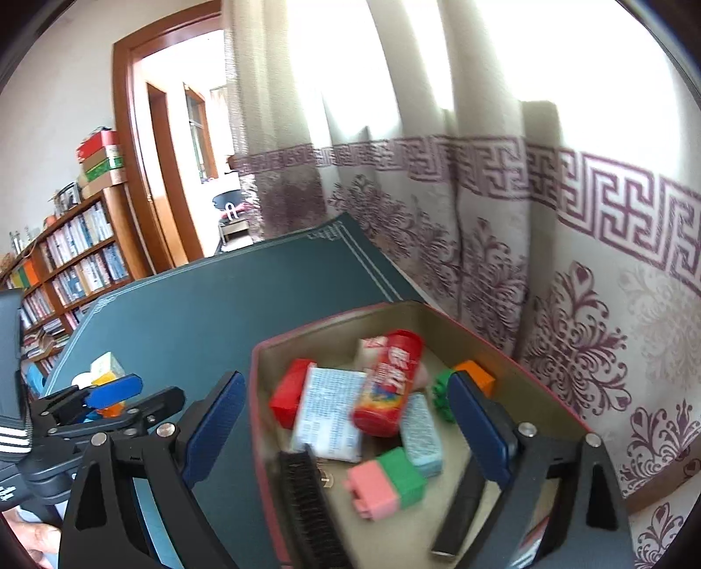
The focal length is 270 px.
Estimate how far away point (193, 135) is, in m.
2.797
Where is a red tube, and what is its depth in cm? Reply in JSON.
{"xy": [388, 385], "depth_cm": 17.9}
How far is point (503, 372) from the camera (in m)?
0.177
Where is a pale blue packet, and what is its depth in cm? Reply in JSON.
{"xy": [423, 436], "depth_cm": 16.0}
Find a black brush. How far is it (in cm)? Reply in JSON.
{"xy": [307, 495], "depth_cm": 13.0}
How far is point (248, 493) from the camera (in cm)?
17.3
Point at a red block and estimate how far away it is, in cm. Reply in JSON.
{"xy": [289, 392], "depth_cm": 21.3}
